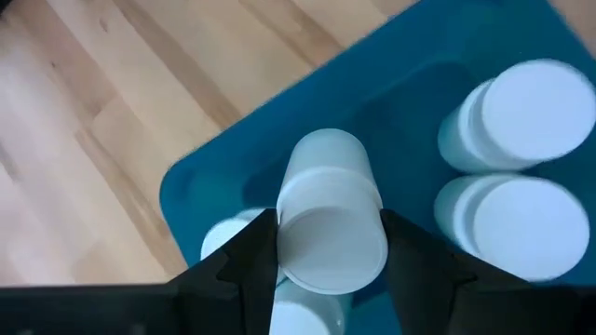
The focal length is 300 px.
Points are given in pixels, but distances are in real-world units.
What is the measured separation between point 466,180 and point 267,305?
0.12 meters

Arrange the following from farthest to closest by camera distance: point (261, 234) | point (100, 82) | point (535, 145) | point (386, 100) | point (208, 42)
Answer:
point (100, 82)
point (208, 42)
point (386, 100)
point (535, 145)
point (261, 234)

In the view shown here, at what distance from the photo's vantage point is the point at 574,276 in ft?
0.51

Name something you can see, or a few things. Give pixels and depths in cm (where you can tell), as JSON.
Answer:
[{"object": "teal basket", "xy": [214, 177]}, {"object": "pill bottle", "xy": [328, 219], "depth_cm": 8.6}]

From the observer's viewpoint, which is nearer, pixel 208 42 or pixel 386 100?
pixel 386 100

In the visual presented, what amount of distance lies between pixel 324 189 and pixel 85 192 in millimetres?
235

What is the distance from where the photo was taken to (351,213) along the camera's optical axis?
0.09 meters

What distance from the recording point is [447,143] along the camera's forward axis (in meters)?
0.16

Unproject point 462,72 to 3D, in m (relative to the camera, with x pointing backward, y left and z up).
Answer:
(-0.174, -0.094, 0.058)

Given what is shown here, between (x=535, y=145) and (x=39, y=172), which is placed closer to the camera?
(x=535, y=145)

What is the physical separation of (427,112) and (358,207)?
118 mm

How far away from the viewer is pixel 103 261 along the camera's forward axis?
9.26 inches

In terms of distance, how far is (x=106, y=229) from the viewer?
236 millimetres

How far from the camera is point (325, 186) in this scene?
3.72 inches

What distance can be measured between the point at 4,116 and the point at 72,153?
86 millimetres

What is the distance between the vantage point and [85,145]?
0.800 ft

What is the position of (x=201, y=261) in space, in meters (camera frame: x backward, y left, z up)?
(-0.067, 0.022, -0.020)

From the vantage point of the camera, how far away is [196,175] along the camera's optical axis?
0.16m
